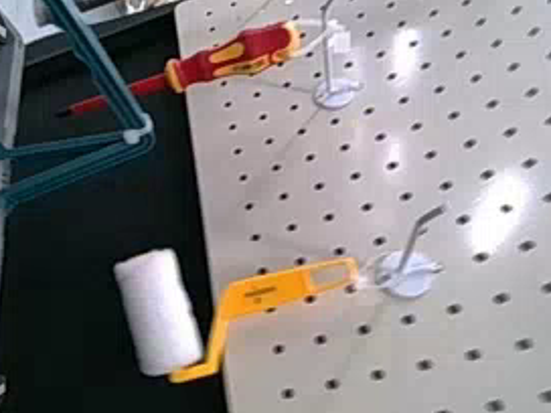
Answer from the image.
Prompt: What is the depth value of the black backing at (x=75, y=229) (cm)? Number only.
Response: 39.5

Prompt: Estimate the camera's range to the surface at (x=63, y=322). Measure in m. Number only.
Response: 0.351

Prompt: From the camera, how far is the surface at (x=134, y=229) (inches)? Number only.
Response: 15.1

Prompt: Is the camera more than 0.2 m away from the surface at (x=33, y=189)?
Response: yes

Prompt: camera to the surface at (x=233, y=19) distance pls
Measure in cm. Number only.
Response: 47.5

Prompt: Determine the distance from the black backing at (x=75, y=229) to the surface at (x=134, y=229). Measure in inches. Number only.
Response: 2.5

